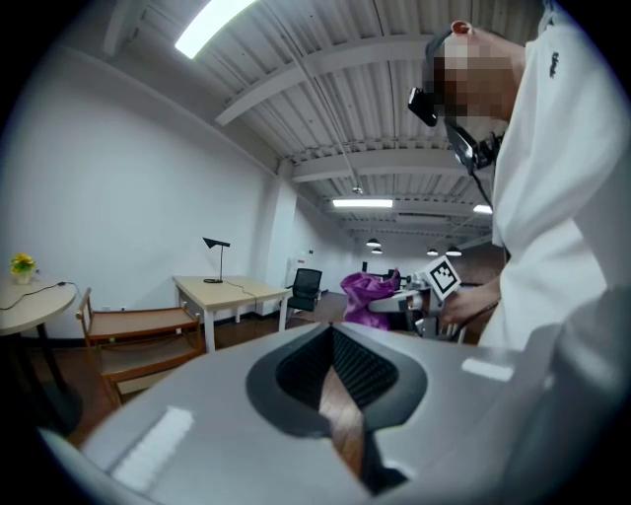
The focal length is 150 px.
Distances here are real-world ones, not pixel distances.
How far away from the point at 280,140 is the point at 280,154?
344 millimetres

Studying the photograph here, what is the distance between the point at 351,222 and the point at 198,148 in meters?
4.635

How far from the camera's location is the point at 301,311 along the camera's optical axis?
2.832 m

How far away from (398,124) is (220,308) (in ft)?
8.707

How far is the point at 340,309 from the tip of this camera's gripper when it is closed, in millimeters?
3481

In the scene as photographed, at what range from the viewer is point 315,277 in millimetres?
2409

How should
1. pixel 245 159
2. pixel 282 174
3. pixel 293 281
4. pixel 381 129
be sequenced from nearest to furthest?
pixel 381 129 < pixel 245 159 < pixel 282 174 < pixel 293 281

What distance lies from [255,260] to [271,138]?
194.7 centimetres

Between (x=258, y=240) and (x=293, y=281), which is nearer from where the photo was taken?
(x=258, y=240)

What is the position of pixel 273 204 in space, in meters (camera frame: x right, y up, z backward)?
(-0.719, 0.751, -2.290)

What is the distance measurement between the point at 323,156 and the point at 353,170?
64.6 centimetres

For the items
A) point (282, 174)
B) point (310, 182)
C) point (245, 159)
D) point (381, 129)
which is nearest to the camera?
point (381, 129)

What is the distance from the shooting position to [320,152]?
85.72 inches

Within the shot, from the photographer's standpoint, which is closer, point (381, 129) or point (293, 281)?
point (381, 129)

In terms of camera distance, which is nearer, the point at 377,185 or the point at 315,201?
the point at 377,185

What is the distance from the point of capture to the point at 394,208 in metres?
3.323

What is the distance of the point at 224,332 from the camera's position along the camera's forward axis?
155.9 centimetres

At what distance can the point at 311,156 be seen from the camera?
228.7 centimetres

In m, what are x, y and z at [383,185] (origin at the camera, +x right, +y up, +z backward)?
(1.363, 1.373, -2.840)

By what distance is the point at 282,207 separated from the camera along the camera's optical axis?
239.1 centimetres

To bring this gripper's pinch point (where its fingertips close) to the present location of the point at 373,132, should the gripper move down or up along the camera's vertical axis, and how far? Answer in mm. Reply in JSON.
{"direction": "up", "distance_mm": 1633}

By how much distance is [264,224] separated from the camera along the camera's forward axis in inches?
90.41

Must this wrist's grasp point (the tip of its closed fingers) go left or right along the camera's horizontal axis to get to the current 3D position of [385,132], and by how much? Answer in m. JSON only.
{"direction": "right", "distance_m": 0.877}

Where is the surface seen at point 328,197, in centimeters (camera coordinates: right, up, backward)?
(28.2, 141.8, -381.0)

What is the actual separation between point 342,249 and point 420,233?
9.098ft

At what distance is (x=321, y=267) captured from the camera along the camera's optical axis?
434.8cm

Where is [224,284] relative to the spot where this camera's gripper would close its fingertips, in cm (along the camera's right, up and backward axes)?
(-98.1, -29.5, -126.6)
